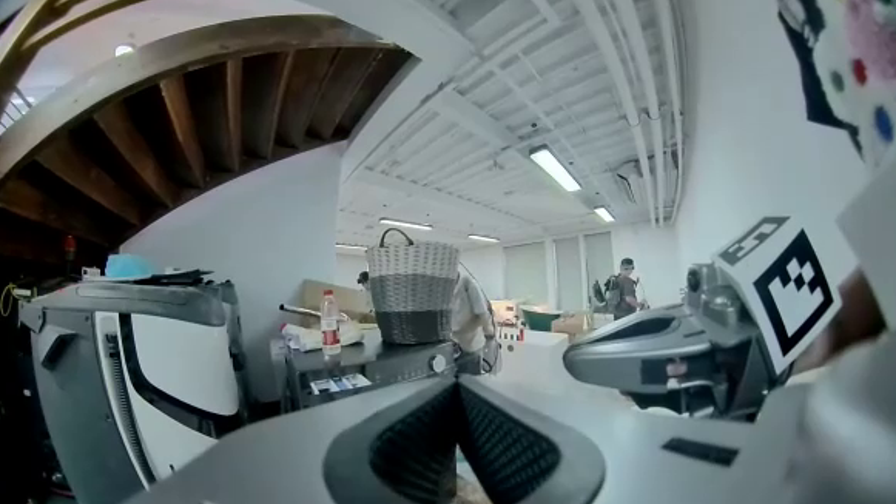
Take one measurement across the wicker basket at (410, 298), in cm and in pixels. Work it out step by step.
Actual size ~ 34.8 cm
Opposite edges: (370, 293), (452, 293)
Size in the image = 452 - 370 = 82 px
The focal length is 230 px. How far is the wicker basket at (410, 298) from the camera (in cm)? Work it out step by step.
Depth = focal length * actual size / size in the image = 230 * 34.8 / 82 = 97.6 cm
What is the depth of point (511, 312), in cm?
511.7
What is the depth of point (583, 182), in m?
3.08
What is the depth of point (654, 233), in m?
4.02
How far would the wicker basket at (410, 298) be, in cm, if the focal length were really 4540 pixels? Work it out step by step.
Depth = focal length * actual size / size in the image = 4540 * 34.8 / 82 = 1926.7 cm
